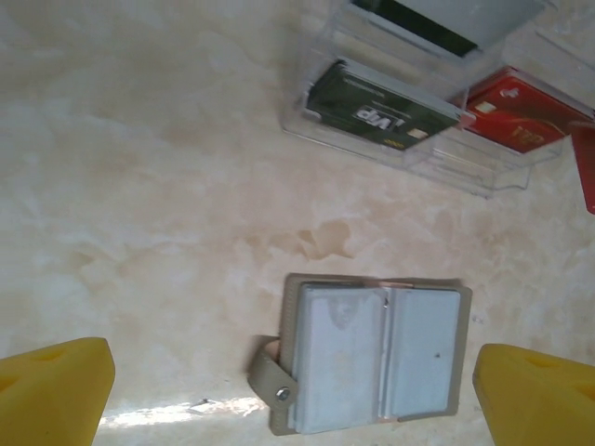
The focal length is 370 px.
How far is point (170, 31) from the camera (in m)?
0.21
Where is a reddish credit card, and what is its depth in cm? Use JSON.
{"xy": [581, 130], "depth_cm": 24.4}
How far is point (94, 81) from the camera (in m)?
0.20
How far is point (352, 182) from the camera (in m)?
0.26
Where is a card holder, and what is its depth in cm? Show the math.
Location: (373, 352)
Edge pixels: (356, 424), (361, 277)
Span in the image = √((361 - 356)² + (424 - 277)²) = 147 px
Actual span ≈ 10.2 cm
Depth = focal length · actual span / span in the image = 370 · 10.2 / 147 = 25.7 cm
